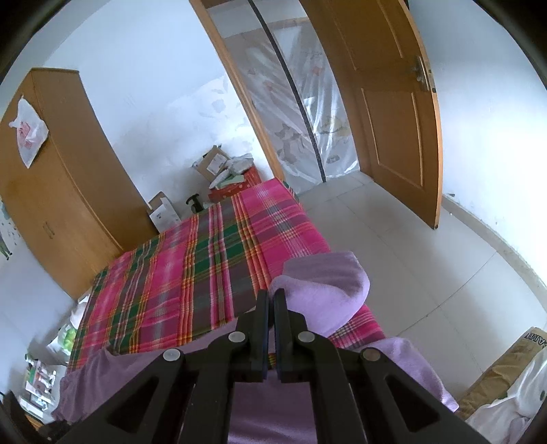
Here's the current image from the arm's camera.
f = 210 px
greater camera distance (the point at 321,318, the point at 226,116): point at 226,116
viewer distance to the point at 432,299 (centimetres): 76
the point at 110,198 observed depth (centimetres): 96
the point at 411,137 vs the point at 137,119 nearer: point at 411,137
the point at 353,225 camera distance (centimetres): 135
